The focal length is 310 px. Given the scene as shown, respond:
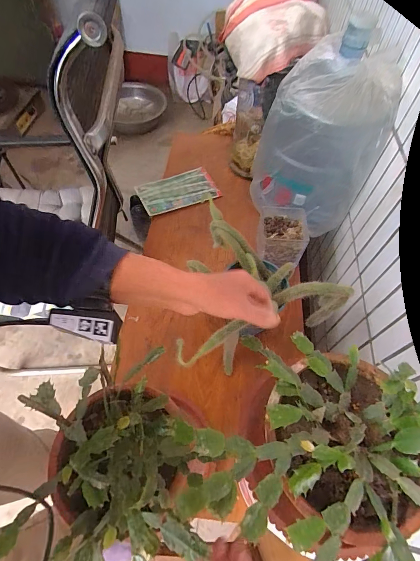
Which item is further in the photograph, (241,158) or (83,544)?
(241,158)

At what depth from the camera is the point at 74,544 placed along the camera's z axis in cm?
37.4

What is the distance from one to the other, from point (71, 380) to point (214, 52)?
1.880 meters

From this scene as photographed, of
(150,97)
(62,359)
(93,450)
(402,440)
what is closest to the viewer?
(402,440)

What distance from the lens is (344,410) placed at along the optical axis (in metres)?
0.371

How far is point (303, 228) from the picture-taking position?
0.830 metres

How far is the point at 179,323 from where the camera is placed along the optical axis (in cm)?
76.1

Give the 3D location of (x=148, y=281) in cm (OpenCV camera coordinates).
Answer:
(-6.3, 0.1, 31.6)

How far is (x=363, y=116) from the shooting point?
0.672m

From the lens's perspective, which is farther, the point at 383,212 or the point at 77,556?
the point at 383,212

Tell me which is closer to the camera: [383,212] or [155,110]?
[383,212]

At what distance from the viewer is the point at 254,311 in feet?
1.179

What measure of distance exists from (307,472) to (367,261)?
574mm

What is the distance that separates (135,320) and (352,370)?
0.538 meters

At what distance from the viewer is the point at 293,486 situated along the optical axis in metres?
0.299

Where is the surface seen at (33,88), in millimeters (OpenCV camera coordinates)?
(-1090, -1182, 1891)

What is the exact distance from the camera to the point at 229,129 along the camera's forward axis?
47.01 inches

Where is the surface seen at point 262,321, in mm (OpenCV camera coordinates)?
(63, 49, 365)

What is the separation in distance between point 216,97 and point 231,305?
2.051 metres

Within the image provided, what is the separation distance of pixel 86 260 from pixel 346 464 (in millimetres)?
314

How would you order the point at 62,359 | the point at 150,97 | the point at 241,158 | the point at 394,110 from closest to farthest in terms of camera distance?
the point at 394,110
the point at 241,158
the point at 62,359
the point at 150,97

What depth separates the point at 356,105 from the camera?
649mm

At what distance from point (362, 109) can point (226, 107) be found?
43.00 inches
